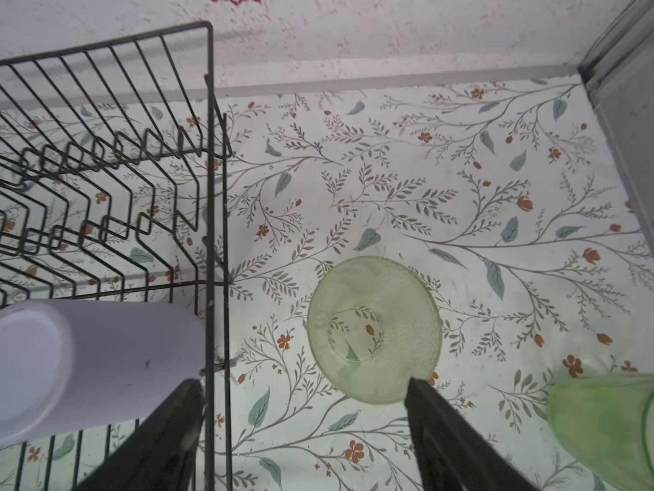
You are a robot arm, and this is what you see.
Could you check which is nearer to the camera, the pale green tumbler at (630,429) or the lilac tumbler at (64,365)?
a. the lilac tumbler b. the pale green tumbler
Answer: a
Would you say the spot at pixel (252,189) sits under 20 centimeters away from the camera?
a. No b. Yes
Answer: a
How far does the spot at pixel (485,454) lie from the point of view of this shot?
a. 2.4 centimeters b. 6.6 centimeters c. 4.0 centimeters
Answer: b
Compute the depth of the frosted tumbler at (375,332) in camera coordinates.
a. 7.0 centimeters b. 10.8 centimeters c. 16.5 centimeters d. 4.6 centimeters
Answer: c
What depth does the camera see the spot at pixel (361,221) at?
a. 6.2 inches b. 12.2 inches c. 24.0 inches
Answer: b
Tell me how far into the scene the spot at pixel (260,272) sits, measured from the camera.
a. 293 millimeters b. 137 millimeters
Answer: a
